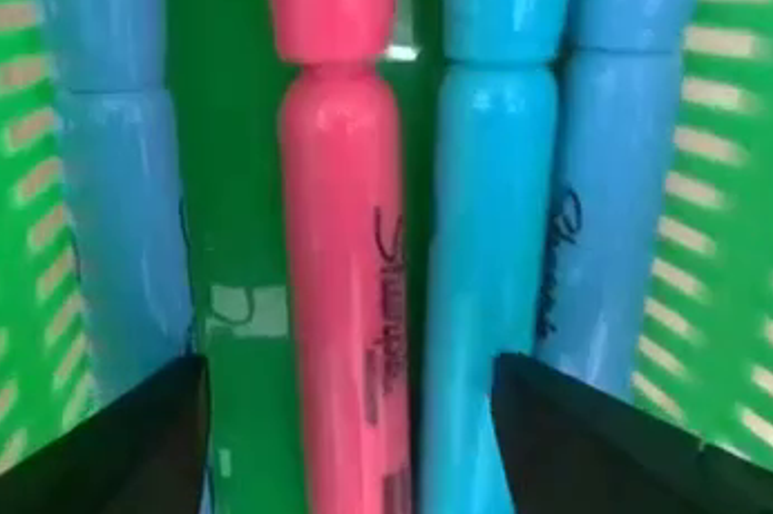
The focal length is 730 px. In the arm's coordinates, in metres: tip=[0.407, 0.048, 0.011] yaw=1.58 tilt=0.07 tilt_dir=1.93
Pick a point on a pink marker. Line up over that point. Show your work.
Pink marker: at (340, 282)
Where the gripper would land: (356, 385)
Gap right in the picture: about -0.003 m
Gap up in the picture: about 0.018 m
Picture right, in the arm's axes = (cos(yaw), sin(yaw)) = (cos(1.58), sin(1.58)) = (-0.009, 1.000)
Picture up, in the arm's axes = (-sin(yaw), cos(yaw)) = (-1.000, -0.009)
Move = gap right * picture right + gap up * picture up = -0.003 * (-0.009, 1.000) + 0.018 * (-1.000, -0.009) = (-0.018, -0.003) m
Target = tip + move = (0.407, 0.048) + (-0.018, -0.003) = (0.389, 0.045) m
Length of the move = sqrt((-0.018)^2 + (-0.003)^2) = 0.018 m
Already lined up (within 0.02 m)? 0.018 < 0.02, so yes
